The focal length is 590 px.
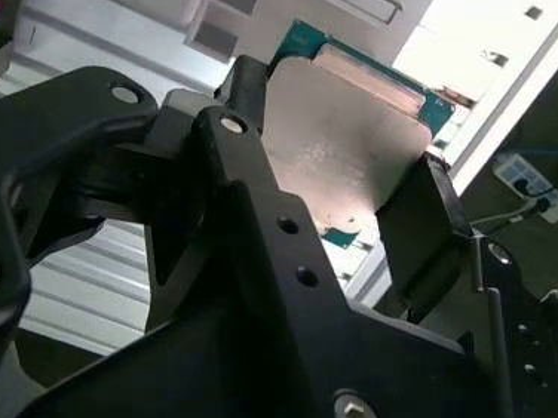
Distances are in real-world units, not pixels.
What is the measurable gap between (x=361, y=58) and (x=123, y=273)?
46.9 cm

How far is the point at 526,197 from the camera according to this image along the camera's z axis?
142.5cm

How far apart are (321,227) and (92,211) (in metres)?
0.072

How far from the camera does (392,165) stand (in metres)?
0.147

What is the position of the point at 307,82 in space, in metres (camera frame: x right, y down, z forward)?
(0.007, -0.029, 0.134)

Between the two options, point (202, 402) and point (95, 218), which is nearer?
point (202, 402)

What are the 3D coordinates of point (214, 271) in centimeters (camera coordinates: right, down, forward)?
(-1.0, 0.9, 8.9)

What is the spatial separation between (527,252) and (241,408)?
5.403 ft

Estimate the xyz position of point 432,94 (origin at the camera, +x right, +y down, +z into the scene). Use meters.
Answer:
(0.037, -0.028, 0.138)

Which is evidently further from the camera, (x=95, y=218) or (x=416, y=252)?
(x=416, y=252)

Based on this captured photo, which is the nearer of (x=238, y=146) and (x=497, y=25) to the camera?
(x=238, y=146)

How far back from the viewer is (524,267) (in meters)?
1.601

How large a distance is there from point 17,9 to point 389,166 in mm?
352

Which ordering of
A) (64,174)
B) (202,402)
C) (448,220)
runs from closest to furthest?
1. (202,402)
2. (64,174)
3. (448,220)

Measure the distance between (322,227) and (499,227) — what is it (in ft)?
4.807

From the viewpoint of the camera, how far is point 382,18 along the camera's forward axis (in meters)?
0.387

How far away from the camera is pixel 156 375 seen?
67mm

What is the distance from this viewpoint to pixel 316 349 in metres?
0.068

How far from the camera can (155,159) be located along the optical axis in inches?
3.99

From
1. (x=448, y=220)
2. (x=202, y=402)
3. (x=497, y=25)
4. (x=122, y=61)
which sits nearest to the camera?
(x=202, y=402)

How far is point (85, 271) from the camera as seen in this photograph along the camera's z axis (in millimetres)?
567

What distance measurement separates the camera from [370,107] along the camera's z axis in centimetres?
13.7
